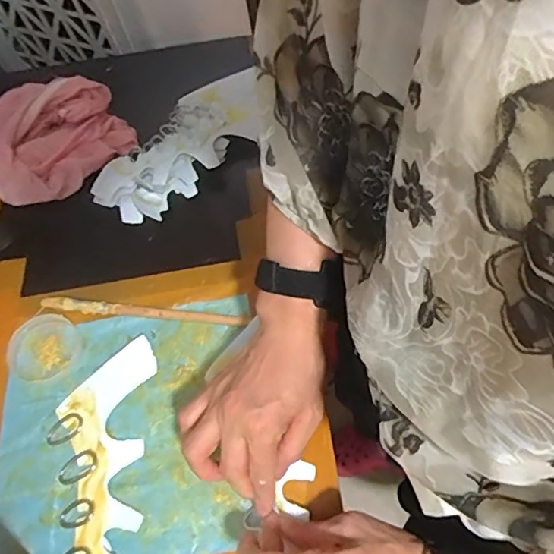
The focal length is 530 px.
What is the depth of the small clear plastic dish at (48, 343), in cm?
48.9
